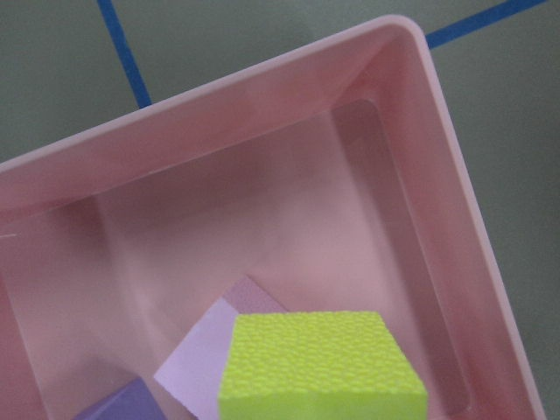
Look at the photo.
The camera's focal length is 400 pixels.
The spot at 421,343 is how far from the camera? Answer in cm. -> around 27.2 cm
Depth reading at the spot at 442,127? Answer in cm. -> around 16.9 cm
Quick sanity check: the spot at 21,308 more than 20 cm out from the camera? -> yes
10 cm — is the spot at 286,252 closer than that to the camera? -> no
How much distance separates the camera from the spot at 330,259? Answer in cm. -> around 27.7 cm
